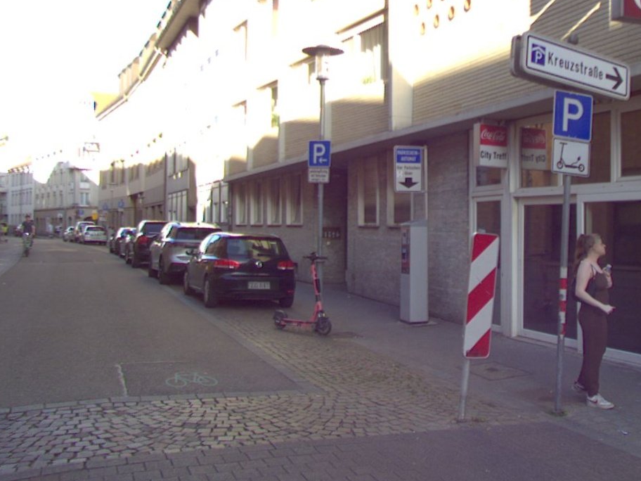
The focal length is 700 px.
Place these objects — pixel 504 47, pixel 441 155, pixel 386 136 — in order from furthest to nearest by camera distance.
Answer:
1. pixel 386 136
2. pixel 441 155
3. pixel 504 47

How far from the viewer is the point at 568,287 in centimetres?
603

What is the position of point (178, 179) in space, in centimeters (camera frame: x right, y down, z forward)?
(-732, -313, 3768)

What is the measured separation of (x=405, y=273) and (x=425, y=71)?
12.2 feet

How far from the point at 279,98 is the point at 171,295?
9.08 meters

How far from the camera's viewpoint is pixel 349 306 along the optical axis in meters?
14.2

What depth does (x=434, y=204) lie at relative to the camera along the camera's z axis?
464 inches

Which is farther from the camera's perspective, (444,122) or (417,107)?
(417,107)

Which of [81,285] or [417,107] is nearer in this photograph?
[417,107]

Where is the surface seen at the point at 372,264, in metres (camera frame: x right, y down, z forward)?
(1.16, 0.50, 15.05)

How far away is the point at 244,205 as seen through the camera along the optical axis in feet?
84.9

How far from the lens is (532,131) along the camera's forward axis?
9920mm

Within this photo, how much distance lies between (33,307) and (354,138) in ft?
22.3

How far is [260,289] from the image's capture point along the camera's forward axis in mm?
13546

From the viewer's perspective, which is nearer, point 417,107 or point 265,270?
point 417,107

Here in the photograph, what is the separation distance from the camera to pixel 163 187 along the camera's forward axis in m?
43.3

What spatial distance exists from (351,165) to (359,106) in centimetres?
203

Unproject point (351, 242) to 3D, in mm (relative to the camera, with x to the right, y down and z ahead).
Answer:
(858, 43, 18737)

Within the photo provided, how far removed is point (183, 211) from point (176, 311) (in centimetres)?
2448

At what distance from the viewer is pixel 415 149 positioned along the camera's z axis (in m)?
11.5

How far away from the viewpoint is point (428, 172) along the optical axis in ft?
37.5

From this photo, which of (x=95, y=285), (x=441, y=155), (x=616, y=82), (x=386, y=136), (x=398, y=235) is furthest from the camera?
(x=95, y=285)

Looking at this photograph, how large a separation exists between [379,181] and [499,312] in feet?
16.7
